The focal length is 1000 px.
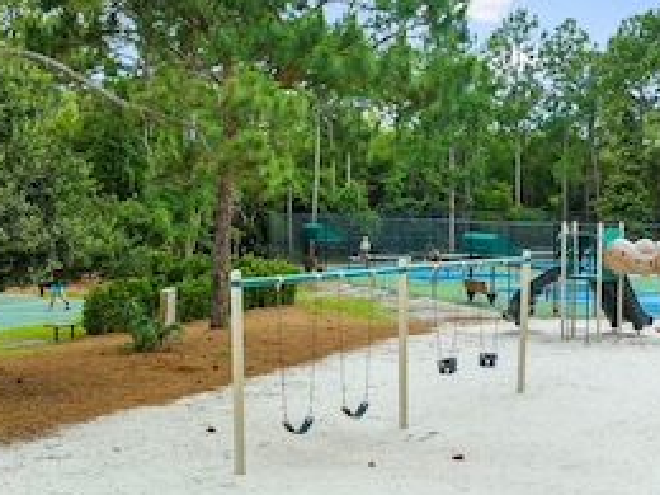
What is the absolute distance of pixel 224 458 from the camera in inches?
405

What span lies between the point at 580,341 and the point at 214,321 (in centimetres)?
741

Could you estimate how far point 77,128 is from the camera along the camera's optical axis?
16.7m

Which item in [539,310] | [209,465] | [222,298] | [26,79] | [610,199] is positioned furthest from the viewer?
[610,199]

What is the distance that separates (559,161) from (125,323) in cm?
4447

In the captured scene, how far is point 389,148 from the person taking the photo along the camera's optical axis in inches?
659

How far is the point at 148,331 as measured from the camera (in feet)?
58.2

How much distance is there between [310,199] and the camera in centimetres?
4723

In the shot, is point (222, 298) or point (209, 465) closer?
point (209, 465)

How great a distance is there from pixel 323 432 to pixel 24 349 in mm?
9494

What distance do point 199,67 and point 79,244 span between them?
6091 millimetres

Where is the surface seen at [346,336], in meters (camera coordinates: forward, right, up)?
(20.14, 0.37, -1.79)

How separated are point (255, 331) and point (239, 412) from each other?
11189 millimetres

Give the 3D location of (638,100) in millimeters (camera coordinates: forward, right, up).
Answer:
(58316, 18492, 8880)

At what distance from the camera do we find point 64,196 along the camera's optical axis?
490 inches

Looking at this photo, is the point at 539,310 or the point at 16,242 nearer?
the point at 16,242

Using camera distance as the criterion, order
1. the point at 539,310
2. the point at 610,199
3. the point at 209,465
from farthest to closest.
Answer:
the point at 610,199 > the point at 539,310 > the point at 209,465

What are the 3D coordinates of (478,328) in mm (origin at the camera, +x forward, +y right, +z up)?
(20797, 3143, -1719)

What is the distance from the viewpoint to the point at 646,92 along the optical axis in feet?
192

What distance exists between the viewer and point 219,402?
43.9ft

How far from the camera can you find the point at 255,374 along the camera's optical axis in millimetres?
15586

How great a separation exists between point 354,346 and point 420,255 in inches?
760
